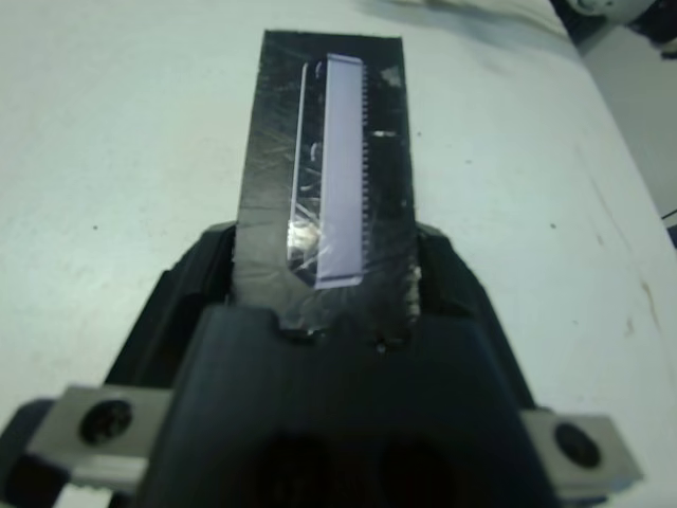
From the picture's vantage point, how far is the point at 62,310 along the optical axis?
147 millimetres

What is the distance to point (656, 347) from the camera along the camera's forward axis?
20.6 cm

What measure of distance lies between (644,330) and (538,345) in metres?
0.09

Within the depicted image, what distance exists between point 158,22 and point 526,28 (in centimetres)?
39.3

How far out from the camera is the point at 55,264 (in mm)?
155

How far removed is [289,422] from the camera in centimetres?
4.3

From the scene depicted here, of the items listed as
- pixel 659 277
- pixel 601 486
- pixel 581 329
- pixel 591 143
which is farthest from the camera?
pixel 591 143

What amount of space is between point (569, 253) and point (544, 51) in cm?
26.4

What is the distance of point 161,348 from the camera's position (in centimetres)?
6.4

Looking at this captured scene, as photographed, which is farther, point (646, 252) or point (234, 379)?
point (646, 252)

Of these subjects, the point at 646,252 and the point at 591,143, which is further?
the point at 591,143

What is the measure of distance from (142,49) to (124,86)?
1.61 inches

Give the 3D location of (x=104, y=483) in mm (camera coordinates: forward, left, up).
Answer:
(45, 31, -33)

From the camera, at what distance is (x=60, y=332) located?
0.470 feet

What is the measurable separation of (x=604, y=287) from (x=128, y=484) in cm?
28.7

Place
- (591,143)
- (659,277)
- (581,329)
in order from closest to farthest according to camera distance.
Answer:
(581,329), (659,277), (591,143)

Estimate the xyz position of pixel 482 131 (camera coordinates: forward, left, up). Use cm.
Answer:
(26.0, -13.6, 10.3)

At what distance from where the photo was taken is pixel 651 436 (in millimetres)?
178

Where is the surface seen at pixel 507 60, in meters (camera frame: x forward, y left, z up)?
(0.314, -0.190, 0.198)

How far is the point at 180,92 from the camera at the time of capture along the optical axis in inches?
8.54

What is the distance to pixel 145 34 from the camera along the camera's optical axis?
0.766ft

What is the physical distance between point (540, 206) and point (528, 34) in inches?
10.00

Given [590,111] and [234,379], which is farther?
[590,111]
